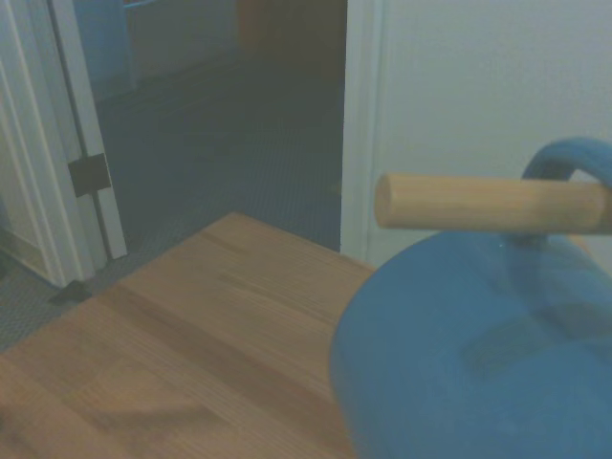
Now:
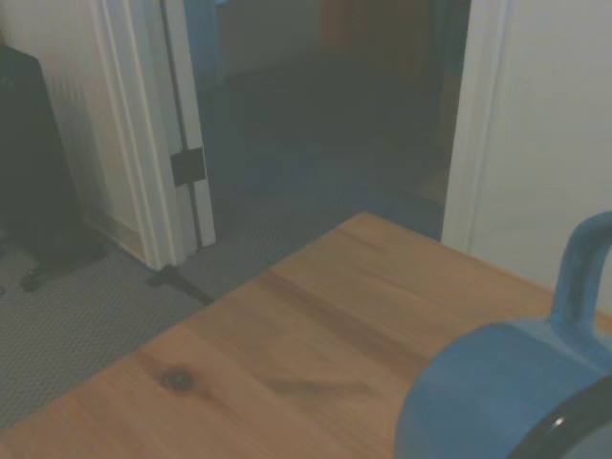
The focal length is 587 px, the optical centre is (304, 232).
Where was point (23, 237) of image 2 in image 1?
out of view
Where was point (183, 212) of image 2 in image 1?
[87, 224]
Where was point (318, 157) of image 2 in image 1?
[236, 159]
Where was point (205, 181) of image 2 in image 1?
[110, 189]
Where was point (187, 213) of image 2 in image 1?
[93, 224]
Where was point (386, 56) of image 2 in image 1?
[302, 57]
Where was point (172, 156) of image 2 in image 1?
[70, 164]
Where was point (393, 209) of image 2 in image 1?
[312, 209]
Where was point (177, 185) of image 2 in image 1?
[78, 195]
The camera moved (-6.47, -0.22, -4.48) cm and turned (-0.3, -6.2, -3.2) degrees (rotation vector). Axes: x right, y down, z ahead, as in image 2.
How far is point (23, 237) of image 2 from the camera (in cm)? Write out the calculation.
Match in image 1: out of view, so can't triangulate
Estimated depth ~ 199.7 cm
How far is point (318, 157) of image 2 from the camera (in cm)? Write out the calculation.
Match in image 1: (236, 159)
Lens distortion: small
Without the rotation = (236, 159) rotated by (0.3, 6.2, 3.2) degrees = (304, 154)
Disparity in x = 304 - 318 = -14 px
Pixels from centre = 304 - 304 = 0 px
Depth = (focal length * move right - pixels from centre * move ahead) / disparity = (587 * (-6.47) - 0 * (-4.48)) / (-14) = (-3797.89 - 0) / (-14) = -3797.89 / (-14) = 271.3 cm
